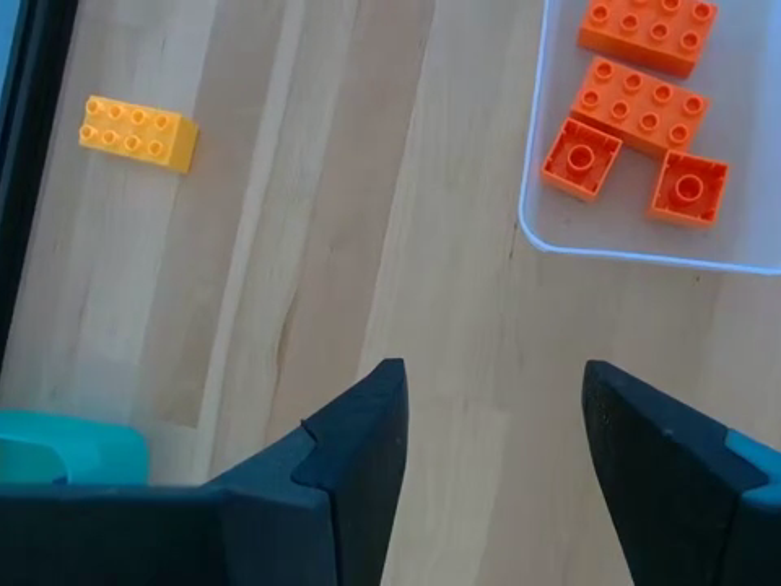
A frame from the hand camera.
> I need the teal bin at (72, 440) at the four-stud red-orange block at (584, 148). Do I move it left or right in the picture?
right
> What's the sideways direction that gets the gripper clear of the eight-stud orange block at (140, 132)?
right
> With respect to the picture, does the four-stud red-orange block at (584, 148) head down or up to reach the teal bin at (72, 440)?
down
